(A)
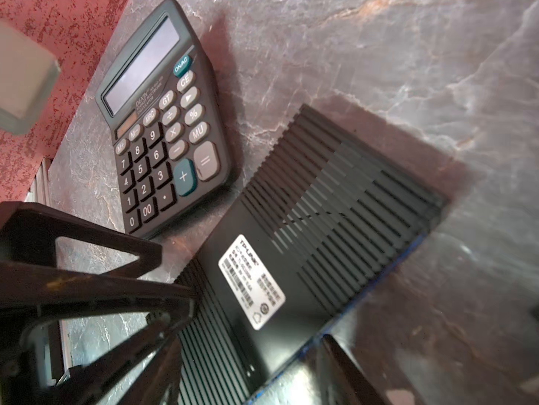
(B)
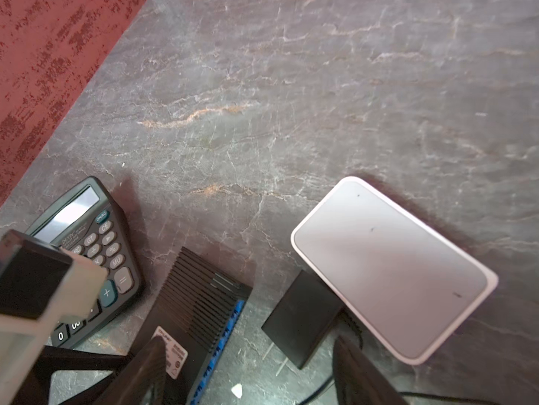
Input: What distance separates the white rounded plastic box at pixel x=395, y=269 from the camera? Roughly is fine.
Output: 6 inches
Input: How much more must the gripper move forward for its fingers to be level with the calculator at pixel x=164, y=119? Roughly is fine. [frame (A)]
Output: 5 inches
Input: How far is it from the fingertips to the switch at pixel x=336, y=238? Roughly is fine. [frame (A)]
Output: 2 inches
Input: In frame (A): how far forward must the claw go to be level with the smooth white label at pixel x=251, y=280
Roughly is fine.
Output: 1 inch
